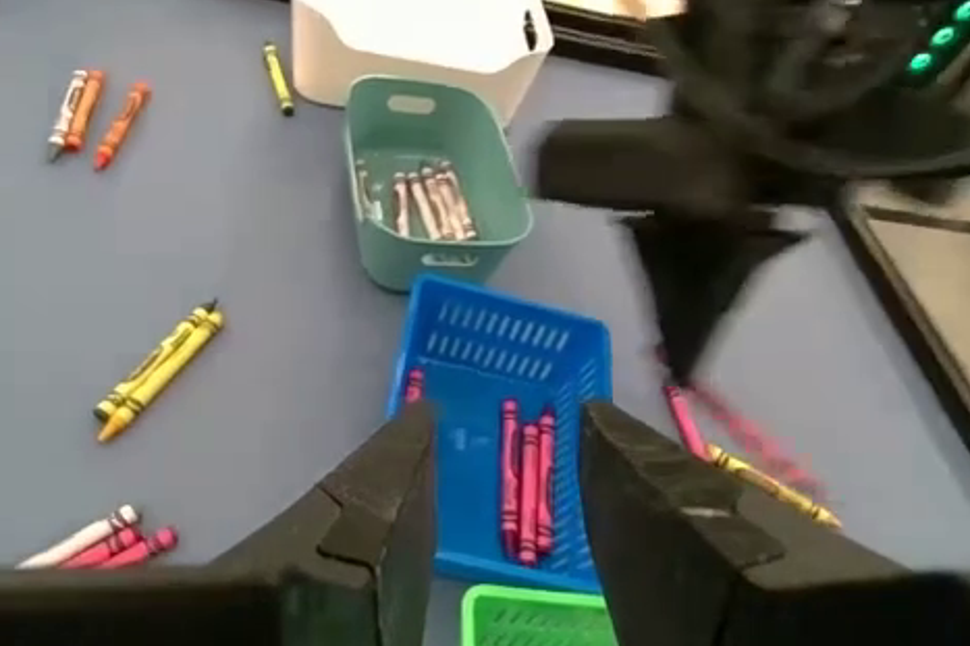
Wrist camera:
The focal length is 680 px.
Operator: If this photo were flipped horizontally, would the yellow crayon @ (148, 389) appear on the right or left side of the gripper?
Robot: right
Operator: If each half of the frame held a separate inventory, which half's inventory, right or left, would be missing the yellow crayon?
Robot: right
